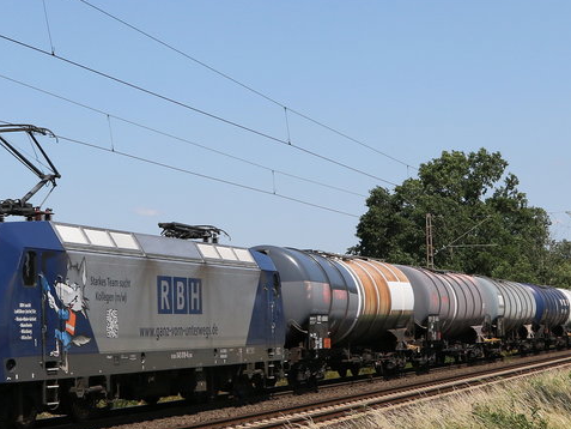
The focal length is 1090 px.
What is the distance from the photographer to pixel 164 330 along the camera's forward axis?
22.6 metres

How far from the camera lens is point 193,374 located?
81.4 feet

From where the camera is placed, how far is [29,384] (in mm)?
19284

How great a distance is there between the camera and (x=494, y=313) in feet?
148

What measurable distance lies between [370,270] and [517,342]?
63.8 feet

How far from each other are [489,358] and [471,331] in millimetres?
4222

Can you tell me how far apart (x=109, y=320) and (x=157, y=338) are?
192 centimetres

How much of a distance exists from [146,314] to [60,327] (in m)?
2.98

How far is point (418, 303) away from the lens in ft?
119

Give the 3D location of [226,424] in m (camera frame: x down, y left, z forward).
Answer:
(4.12, 1.16, 21.35)

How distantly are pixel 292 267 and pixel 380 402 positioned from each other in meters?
5.10

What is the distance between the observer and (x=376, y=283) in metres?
33.0

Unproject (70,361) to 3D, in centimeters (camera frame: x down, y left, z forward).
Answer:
(263, 386, 1942)

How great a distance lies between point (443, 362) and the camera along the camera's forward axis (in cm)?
4351

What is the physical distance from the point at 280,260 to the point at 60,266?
1060cm

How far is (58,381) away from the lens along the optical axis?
1989cm

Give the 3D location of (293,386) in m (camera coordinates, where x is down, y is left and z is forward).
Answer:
(4.88, -0.23, 30.94)

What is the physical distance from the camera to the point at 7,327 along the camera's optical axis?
701 inches
